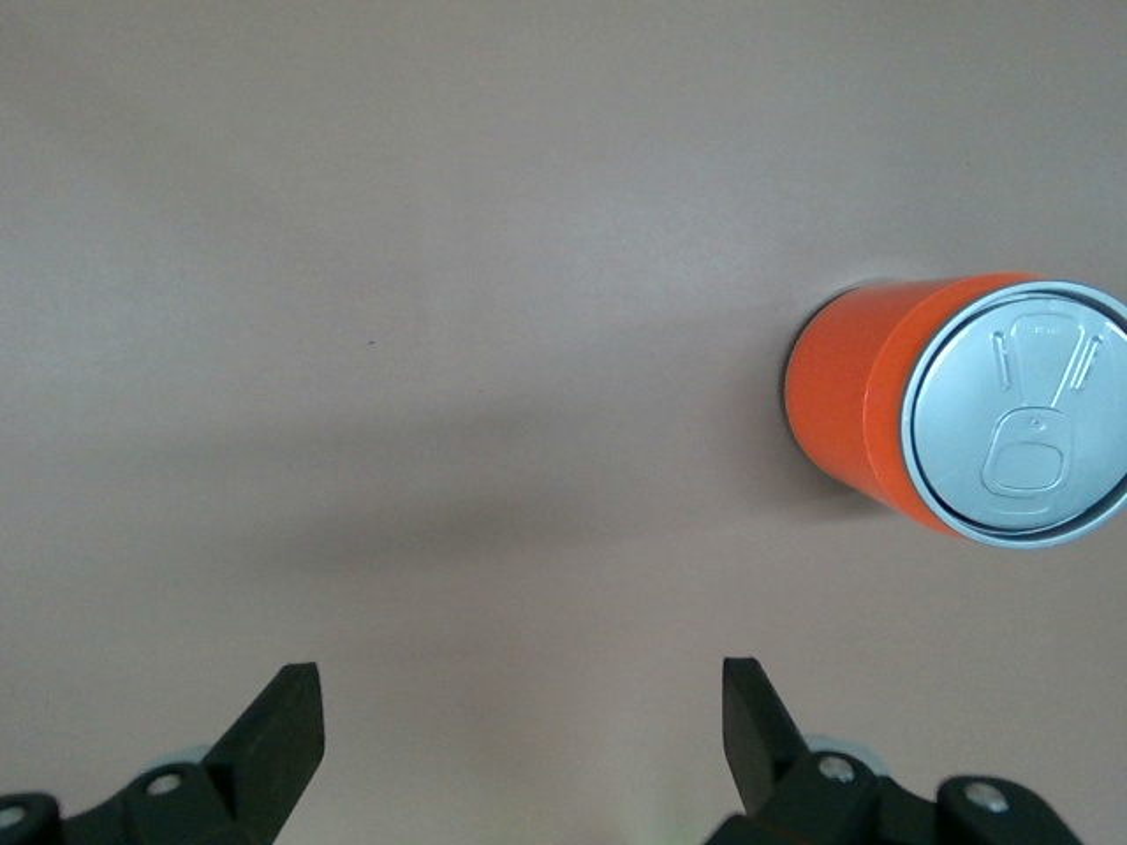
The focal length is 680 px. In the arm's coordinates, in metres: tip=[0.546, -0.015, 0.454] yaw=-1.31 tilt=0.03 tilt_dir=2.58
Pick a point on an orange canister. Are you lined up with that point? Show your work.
Orange canister: at (964, 400)
Going straight down, the gripper lands at: (561, 423)
Offset right in the image ≈ 0.250 m
Offset up in the image ≈ 0.038 m
Image right, in the arm's axes = (cos(yaw), sin(yaw)) = (cos(-1.31), sin(-1.31)) = (0.258, -0.966)
Image up, in the arm's axes = (-sin(yaw), cos(yaw)) = (0.966, 0.258)
Move = offset right · image right + offset up · image up = 0.250 · (0.258, -0.966) + 0.038 · (0.966, 0.258) = (0.101, -0.232) m
Target = tip + move = (0.546, -0.015) + (0.101, -0.232) = (0.647, -0.247) m
Distance to move = √(0.101² + (-0.232)²) = 0.253 m
Lined up (within 0.02 m)? 0.253 ≥ 0.02, so no
